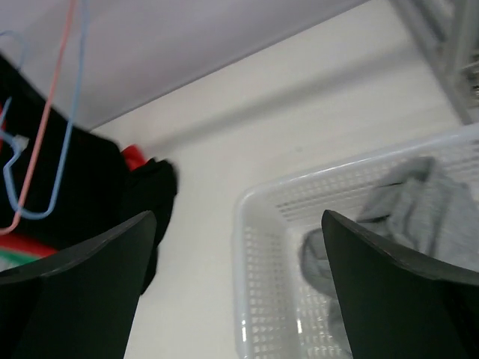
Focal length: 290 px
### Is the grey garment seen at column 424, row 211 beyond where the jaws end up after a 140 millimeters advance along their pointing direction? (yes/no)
No

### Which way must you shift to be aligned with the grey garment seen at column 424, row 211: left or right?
right

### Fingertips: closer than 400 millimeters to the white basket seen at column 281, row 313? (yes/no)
Yes

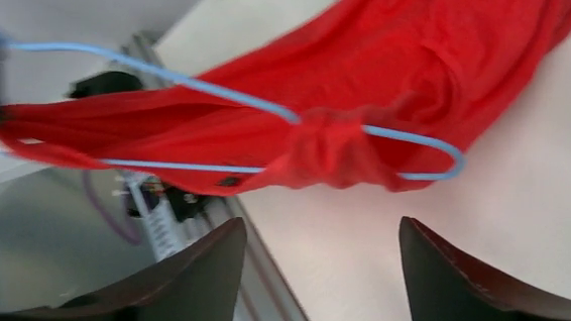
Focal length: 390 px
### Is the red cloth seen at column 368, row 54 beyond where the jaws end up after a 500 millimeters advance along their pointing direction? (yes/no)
No

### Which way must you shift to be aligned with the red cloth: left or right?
right

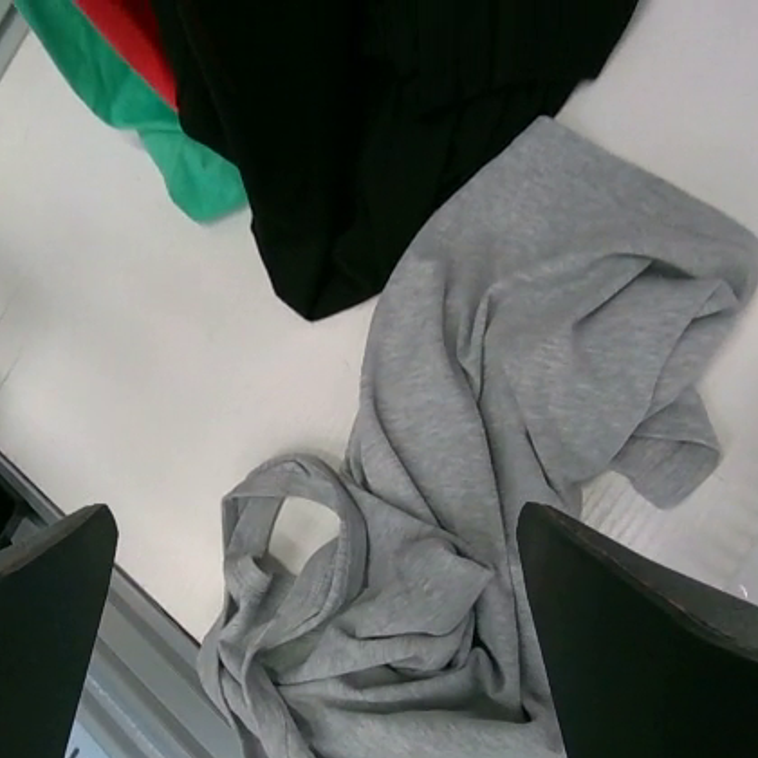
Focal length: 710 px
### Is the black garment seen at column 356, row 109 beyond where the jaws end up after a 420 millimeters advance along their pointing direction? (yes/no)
No

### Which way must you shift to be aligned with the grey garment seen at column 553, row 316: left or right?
right

